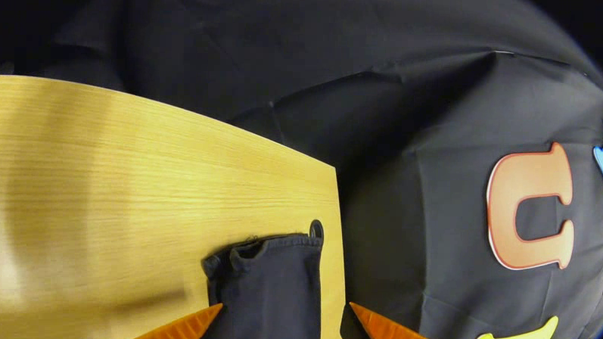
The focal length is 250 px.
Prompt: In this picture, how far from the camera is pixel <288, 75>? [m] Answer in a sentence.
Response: The distance from the camera to pixel <288, 75> comes out to 0.553 m.

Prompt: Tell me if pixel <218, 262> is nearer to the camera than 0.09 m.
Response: no

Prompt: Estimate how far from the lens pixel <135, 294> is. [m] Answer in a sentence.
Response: Pixel <135, 294> lies at roughly 0.118 m from the camera.

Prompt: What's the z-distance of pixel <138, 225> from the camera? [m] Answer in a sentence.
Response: In camera coordinates, pixel <138, 225> has a depth of 0.139 m.

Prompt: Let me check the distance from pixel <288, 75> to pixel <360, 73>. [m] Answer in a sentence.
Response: The segment joining pixel <288, 75> and pixel <360, 73> has a length of 0.172 m.

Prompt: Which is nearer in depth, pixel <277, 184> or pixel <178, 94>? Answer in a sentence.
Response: In this photo, of pixel <277, 184> and pixel <178, 94>, the one closer to the camera is pixel <277, 184>.

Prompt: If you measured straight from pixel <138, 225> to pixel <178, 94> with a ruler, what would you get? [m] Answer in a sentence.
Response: The vector from pixel <138, 225> to pixel <178, 94> has a length of 0.562 m.

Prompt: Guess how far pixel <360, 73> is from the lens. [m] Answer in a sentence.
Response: Pixel <360, 73> appears at a camera distance of 0.543 m.

